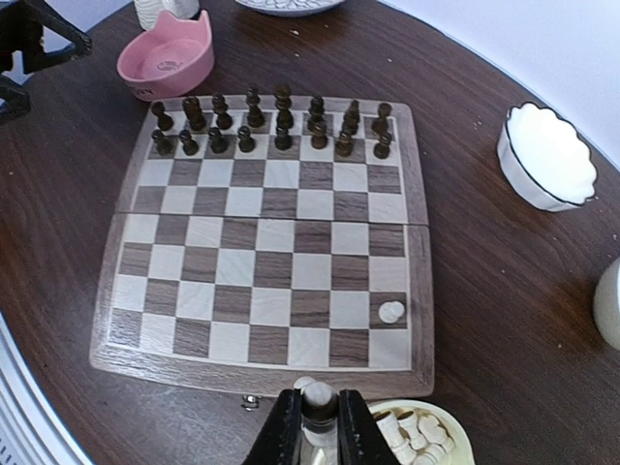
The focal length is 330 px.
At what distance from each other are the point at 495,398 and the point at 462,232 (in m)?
0.16

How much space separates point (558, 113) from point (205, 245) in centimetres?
51.8

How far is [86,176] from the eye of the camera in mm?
313

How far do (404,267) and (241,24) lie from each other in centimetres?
41.2

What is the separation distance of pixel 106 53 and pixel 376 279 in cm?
51.5

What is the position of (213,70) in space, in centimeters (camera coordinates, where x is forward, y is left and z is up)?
(37.5, 12.9, 20.4)

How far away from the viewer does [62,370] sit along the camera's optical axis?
0.23 meters

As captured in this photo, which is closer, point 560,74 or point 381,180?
point 381,180

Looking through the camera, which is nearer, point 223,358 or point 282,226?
point 223,358

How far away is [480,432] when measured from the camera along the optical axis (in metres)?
0.23

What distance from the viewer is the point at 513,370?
25.2cm

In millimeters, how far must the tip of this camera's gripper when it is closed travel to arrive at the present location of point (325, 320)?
153

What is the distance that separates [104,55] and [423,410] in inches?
24.06

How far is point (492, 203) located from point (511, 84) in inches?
9.01

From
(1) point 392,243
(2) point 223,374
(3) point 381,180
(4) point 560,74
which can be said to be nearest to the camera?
(2) point 223,374

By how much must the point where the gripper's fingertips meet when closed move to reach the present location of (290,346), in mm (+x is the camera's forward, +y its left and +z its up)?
(145, 20, -33)

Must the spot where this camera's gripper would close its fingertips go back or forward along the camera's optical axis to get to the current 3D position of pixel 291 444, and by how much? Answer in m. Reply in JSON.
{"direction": "back", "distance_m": 0.025}

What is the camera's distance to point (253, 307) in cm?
24.6

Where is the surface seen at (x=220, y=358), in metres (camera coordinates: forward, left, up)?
(0.231, 0.072, -0.098)

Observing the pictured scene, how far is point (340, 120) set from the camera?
1.038ft

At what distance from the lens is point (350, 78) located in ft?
1.22

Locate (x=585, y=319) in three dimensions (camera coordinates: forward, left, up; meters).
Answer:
(0.270, -0.302, -0.099)

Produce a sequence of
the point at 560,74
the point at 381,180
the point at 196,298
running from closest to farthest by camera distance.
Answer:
1. the point at 196,298
2. the point at 381,180
3. the point at 560,74

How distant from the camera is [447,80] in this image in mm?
384

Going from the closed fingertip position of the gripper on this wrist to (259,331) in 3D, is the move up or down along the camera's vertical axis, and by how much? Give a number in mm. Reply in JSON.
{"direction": "down", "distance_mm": 23}

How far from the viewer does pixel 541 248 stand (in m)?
0.30

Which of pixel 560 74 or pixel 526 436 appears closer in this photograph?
pixel 526 436
